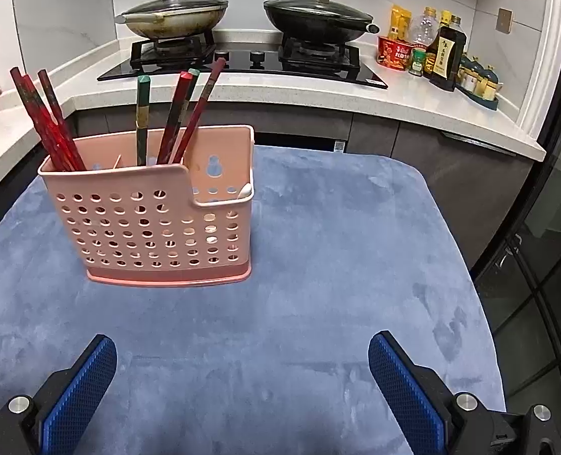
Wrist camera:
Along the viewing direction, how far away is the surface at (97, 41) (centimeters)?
approx. 84.8 centimeters
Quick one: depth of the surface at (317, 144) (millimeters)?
approx. 736 millimeters
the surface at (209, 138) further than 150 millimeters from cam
yes
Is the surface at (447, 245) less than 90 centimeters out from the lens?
yes
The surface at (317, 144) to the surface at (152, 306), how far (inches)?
approx. 22.5 inches
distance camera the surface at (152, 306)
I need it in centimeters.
approx. 28.7 centimeters
